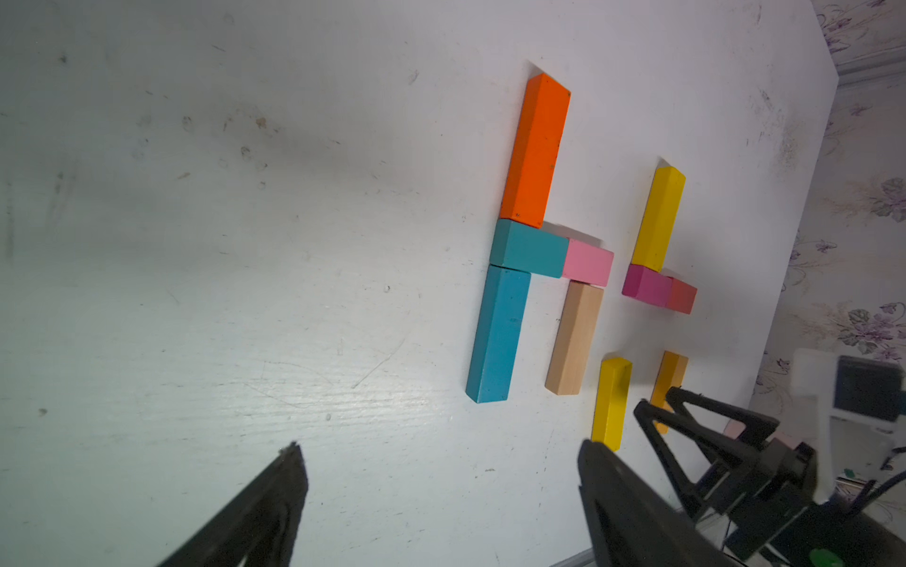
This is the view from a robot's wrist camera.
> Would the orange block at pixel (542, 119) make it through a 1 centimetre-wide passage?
No.
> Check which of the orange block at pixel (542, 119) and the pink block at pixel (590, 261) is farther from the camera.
The pink block.
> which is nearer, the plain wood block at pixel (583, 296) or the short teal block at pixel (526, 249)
The short teal block.
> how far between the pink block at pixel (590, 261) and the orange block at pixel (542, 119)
11.0 centimetres.
